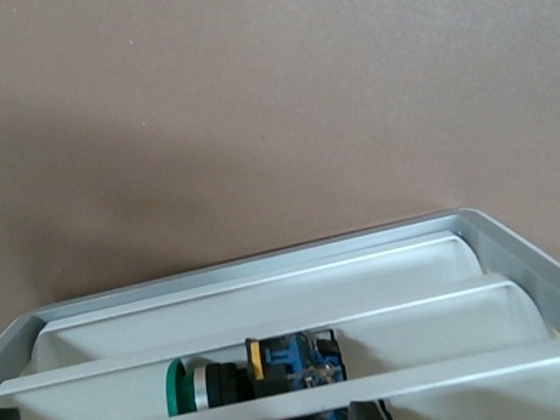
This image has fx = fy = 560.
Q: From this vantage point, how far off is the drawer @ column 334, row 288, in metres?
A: 0.315 m.
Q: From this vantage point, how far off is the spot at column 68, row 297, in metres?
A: 0.346 m.
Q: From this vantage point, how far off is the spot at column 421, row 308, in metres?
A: 0.250 m.
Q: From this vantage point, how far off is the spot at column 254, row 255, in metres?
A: 0.340 m.
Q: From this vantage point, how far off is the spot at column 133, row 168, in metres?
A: 0.322 m.
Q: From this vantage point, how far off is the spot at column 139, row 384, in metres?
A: 0.256 m.
